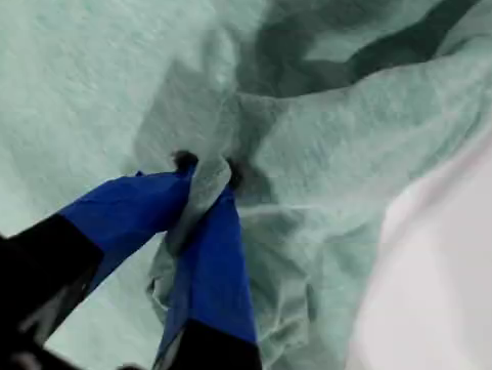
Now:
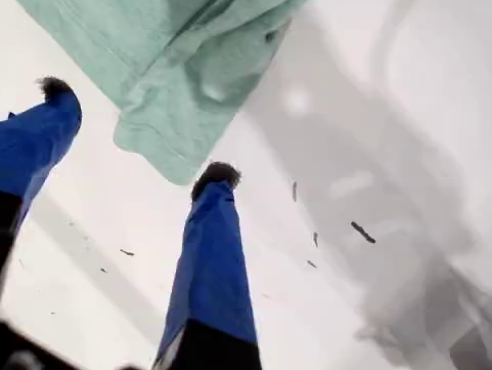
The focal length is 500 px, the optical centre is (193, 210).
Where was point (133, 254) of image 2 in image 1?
out of view
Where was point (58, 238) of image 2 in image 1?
out of view
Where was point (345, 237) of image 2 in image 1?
out of view
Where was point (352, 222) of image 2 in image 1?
out of view
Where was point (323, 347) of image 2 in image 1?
out of view
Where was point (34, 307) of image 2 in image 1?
out of view
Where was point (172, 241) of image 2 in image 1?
out of view
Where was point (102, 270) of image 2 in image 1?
out of view
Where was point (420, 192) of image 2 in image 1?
out of view
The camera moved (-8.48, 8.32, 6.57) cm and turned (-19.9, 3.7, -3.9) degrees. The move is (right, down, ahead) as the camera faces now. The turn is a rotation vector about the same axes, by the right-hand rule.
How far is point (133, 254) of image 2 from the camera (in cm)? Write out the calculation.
In image 1: out of view, so can't triangulate
Depth by eye ≈ 33.5 cm
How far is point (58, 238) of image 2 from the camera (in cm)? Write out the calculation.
In image 1: out of view, so can't triangulate
Depth by eye ≈ 36.1 cm
